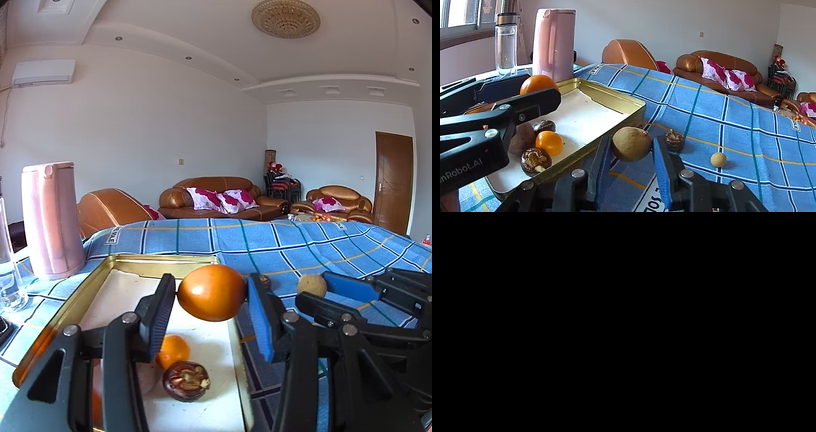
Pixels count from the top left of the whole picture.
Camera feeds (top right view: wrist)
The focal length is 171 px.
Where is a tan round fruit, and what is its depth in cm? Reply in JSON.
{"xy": [631, 144], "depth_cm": 11.2}
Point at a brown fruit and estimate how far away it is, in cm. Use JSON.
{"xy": [522, 138], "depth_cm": 18.1}
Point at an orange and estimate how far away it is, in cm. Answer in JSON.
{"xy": [538, 84], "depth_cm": 12.2}
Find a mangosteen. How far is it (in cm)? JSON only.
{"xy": [673, 140], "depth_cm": 27.3}
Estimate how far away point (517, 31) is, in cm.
35.8
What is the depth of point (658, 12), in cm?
241.2
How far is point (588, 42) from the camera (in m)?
2.416
